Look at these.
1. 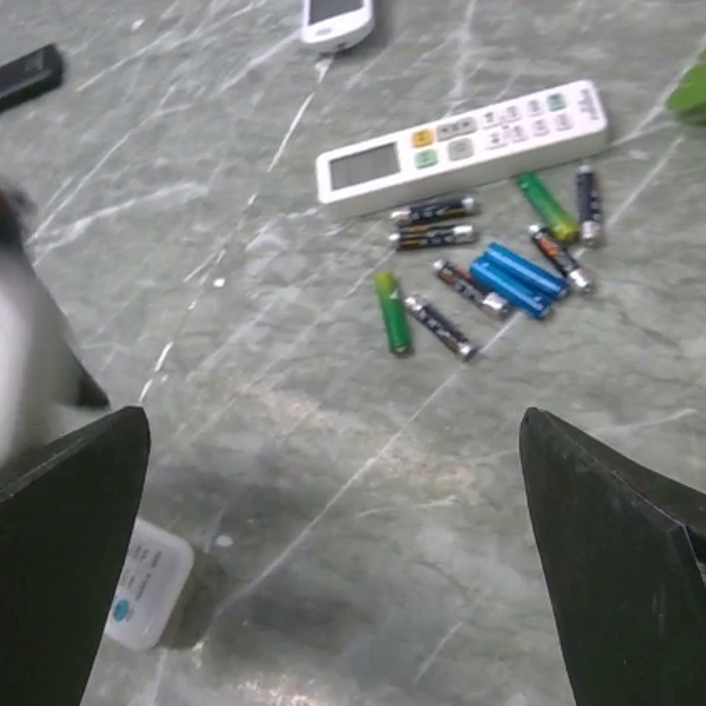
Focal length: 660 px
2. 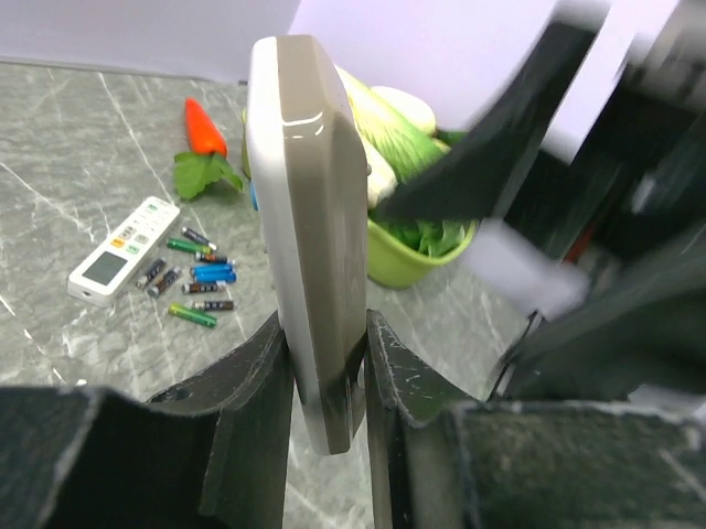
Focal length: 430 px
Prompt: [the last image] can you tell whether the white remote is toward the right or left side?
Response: Left

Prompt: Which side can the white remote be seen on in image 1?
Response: Right

